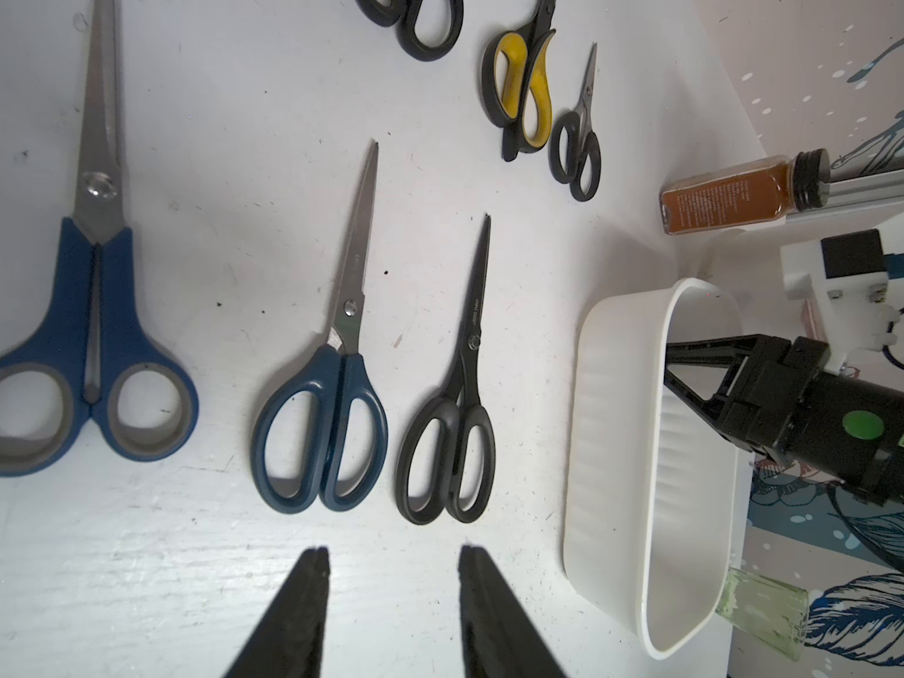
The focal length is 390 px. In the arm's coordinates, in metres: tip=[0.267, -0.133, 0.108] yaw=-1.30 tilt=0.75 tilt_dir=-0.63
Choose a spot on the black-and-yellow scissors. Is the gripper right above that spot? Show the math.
Black-and-yellow scissors: pixel (521, 45)
Spot straight below the gripper: (267, 456)
Gap right in the picture ≈ 0.155 m
Gap up in the picture ≈ 0.219 m
Picture right, in the arm's axes = (cos(yaw), sin(yaw)) = (cos(-1.30), sin(-1.30)) = (0.267, -0.964)
Picture up, in the arm's axes = (-sin(yaw), cos(yaw)) = (0.964, 0.267)
Move = gap right × picture right + gap up × picture up = 0.155 × (0.267, -0.964) + 0.219 × (0.964, 0.267) = (0.253, -0.091) m
Target = tip + move = (0.267, -0.133) + (0.253, -0.091) = (0.520, -0.224) m
Distance to move = √(0.253² + (-0.091)²) = 0.269 m
Lined up (within 0.02 m)? 0.269 ≥ 0.02, so no
